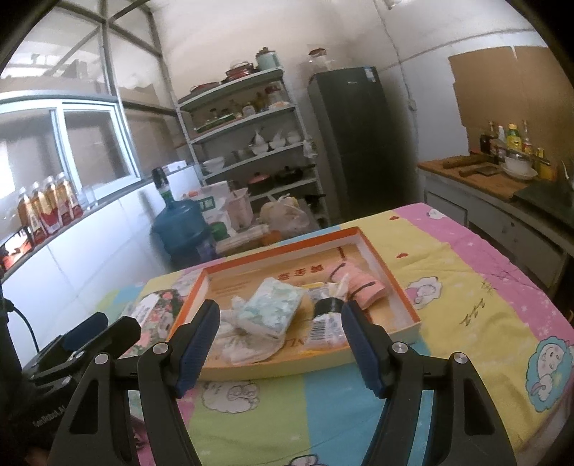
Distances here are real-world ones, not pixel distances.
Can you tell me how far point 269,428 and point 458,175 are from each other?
3.233ft

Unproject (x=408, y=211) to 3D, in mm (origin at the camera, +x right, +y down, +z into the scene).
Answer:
(273, -74, 423)

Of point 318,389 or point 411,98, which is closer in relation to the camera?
point 318,389

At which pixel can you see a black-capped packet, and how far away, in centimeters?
(327, 322), 20.7 centimeters

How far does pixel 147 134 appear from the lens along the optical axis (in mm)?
1421

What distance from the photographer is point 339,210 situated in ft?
7.449

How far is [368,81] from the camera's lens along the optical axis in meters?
1.303

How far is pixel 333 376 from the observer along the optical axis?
0.184 metres

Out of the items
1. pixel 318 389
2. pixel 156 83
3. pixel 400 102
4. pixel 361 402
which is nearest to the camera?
pixel 361 402

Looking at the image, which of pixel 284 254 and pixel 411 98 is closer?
pixel 284 254

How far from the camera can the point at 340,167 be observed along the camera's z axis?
5.672 feet

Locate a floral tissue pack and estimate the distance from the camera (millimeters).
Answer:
(272, 308), 241 millimeters

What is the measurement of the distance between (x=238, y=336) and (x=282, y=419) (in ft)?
0.383

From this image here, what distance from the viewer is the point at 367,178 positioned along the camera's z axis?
1.722m

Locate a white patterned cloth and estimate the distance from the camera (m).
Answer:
[244, 346], 0.231 m

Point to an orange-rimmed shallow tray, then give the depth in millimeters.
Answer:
(287, 248), 388 millimeters

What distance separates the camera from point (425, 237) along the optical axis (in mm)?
322

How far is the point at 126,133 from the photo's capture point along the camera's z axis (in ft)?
3.083

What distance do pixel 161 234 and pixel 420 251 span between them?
1059 millimetres

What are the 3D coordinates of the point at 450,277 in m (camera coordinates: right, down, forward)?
(0.221, 0.043, 0.227)

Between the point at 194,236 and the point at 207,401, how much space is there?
0.912 m
